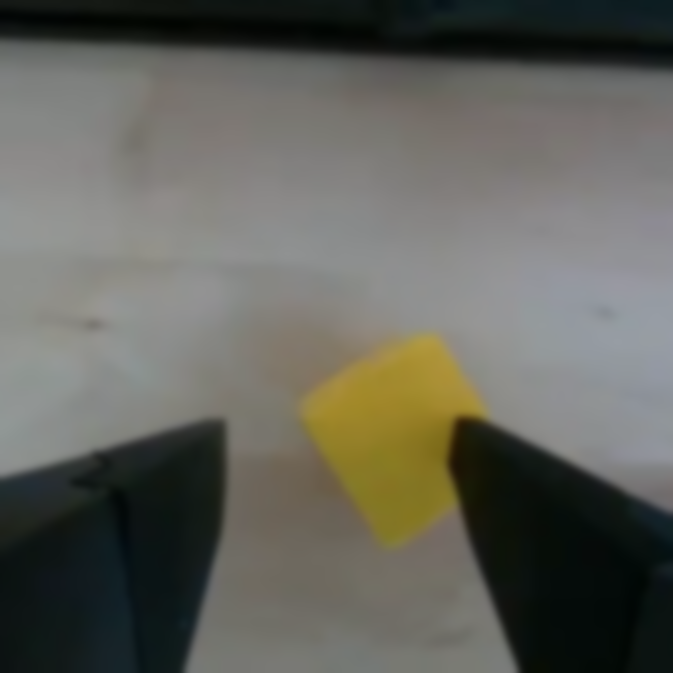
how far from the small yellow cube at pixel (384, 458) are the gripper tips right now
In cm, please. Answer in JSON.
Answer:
{"result_cm": 1.2}
